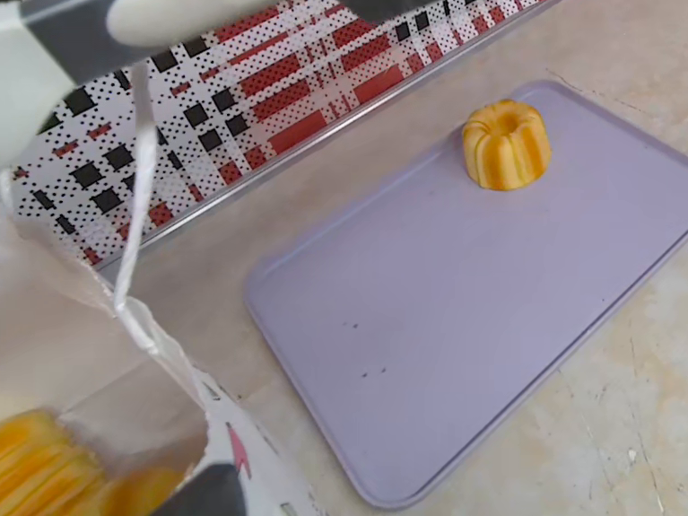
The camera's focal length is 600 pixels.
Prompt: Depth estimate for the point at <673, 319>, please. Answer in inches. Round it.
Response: Maybe 17 inches.

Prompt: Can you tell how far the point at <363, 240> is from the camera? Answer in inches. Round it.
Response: Looks like 23 inches.

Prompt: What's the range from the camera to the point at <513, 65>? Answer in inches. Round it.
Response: I'd estimate 27 inches.

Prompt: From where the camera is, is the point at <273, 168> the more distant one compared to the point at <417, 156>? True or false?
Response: True.

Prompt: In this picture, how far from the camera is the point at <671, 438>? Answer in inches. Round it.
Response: 15 inches, roughly.

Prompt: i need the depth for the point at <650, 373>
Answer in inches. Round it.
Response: It's 16 inches away.

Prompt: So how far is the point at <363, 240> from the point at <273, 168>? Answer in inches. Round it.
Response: Somewhere around 8 inches.

